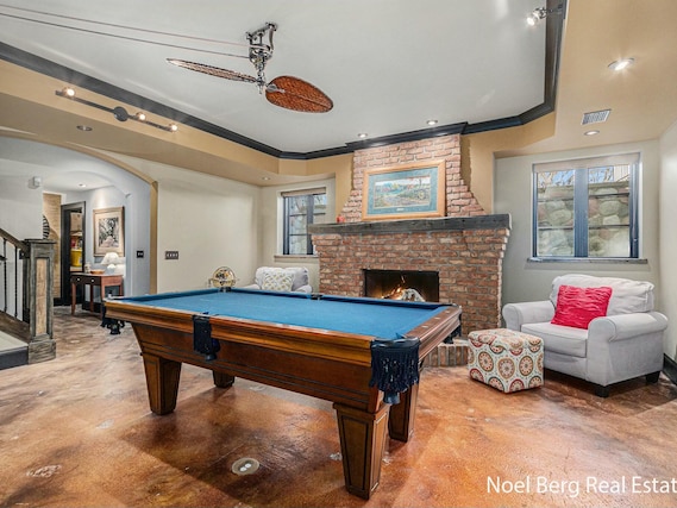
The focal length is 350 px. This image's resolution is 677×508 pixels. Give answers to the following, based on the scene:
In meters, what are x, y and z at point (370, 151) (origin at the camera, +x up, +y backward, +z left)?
(1.46, -5.03, -0.45)

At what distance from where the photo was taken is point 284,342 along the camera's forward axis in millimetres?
1529

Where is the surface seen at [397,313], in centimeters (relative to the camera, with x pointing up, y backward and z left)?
(-36, -217, -36)

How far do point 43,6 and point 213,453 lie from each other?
3029 millimetres

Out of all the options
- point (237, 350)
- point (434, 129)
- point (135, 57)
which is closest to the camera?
point (237, 350)

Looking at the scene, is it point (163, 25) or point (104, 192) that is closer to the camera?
point (163, 25)

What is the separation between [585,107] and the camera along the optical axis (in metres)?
3.09

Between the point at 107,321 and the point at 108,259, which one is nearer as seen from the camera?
the point at 107,321

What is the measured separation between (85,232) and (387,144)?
6.07 metres

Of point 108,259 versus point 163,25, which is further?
point 108,259

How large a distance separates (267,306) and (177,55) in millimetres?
2192

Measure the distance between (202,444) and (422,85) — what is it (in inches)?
136

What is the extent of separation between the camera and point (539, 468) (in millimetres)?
1889

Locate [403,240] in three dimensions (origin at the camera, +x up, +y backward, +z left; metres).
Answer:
(0.17, -4.67, -0.85)

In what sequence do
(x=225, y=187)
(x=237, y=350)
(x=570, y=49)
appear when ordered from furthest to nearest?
(x=225, y=187) → (x=570, y=49) → (x=237, y=350)

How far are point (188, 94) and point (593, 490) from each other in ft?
14.0

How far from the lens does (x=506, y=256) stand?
462 cm

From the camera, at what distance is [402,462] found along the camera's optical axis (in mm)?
1911

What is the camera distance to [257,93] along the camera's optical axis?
3483mm

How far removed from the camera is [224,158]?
464 centimetres

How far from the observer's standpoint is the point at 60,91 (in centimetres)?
294

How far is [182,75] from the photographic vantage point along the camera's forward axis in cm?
313

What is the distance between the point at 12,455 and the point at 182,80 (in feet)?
10.1
